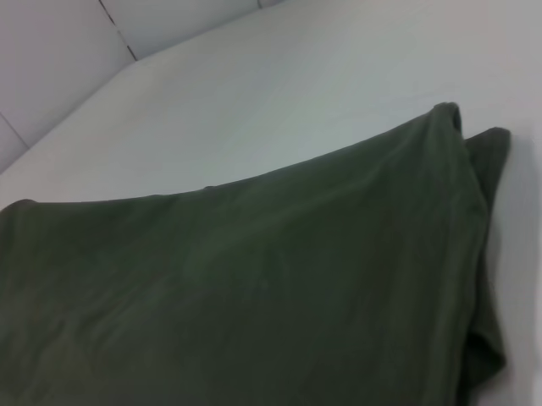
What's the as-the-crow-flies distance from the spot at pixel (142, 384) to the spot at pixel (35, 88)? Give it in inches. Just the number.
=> 36.1
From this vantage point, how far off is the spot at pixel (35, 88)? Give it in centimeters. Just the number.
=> 104.4
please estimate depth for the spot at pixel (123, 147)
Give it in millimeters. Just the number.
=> 715
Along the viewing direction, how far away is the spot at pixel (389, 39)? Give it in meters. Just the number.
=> 0.574
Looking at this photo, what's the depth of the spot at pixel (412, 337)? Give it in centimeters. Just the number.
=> 23.3
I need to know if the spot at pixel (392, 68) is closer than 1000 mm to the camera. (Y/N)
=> Y
